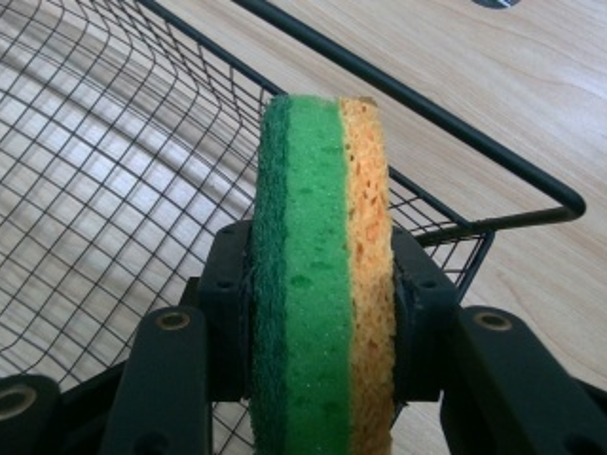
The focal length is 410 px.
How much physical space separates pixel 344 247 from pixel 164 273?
137mm

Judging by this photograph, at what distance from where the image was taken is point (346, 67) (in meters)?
0.091

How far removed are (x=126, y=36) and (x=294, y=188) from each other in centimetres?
18.0

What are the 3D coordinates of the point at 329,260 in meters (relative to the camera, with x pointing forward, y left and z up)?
(0.074, -0.004, -0.006)

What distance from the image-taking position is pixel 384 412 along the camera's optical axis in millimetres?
73

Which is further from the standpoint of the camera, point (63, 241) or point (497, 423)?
point (63, 241)

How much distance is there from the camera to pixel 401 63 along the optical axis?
0.749ft

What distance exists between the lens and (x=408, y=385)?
79mm

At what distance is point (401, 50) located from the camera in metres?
0.230

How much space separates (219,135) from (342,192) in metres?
0.140

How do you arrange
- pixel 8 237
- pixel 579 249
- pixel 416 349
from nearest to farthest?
pixel 416 349, pixel 8 237, pixel 579 249

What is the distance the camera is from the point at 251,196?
0.662ft

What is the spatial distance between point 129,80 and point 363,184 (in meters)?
0.169

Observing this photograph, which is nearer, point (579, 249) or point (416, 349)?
point (416, 349)

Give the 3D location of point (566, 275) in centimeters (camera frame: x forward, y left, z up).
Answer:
(22.4, -13.6, -2.5)

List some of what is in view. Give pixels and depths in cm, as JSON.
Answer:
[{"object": "sponge", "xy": [325, 264], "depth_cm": 7.4}]

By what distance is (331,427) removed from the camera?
0.069 m

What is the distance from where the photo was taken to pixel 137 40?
0.205 m
